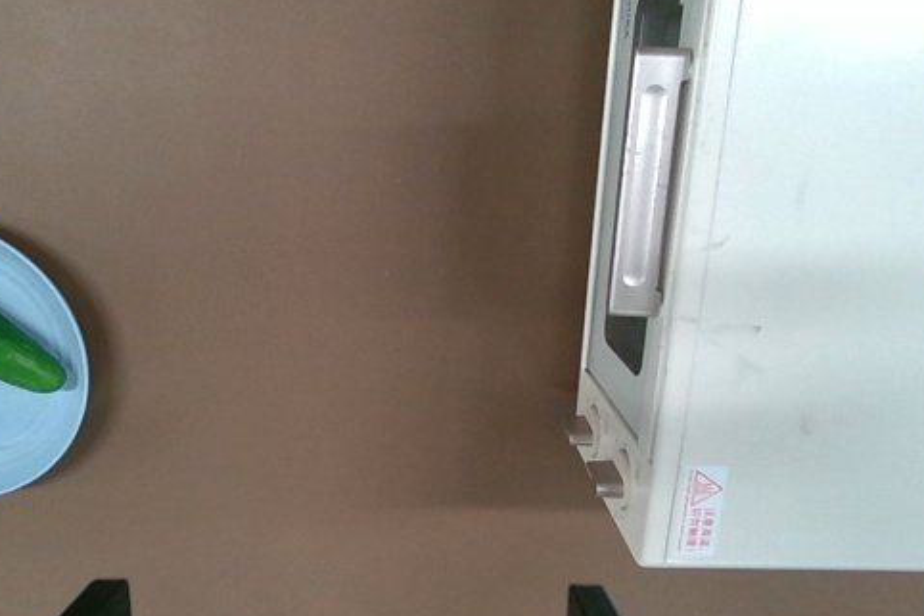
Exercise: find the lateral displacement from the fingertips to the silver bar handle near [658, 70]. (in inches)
5.1 inches right
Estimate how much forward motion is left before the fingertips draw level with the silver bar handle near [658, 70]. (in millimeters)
223 millimeters
